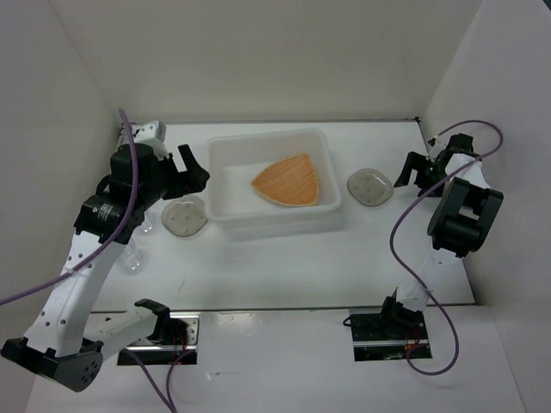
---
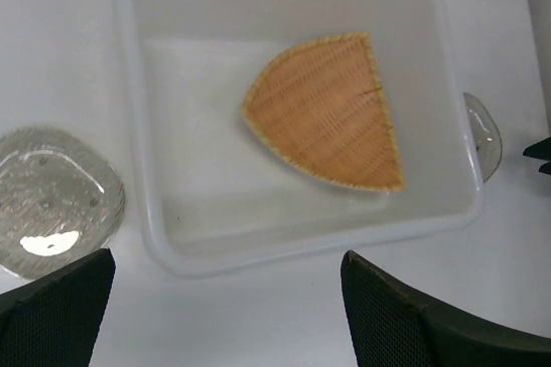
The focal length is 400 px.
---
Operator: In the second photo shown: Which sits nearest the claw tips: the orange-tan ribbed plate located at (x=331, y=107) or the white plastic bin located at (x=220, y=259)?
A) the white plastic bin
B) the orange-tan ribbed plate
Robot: A
